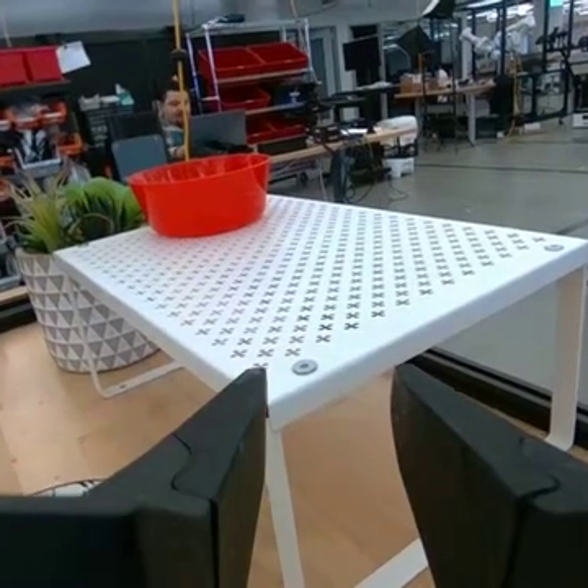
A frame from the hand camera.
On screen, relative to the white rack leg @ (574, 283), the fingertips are lower.
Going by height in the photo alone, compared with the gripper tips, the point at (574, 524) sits lower.
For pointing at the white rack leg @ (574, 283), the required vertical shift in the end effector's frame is down.
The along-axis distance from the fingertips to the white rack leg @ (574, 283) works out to 176mm.
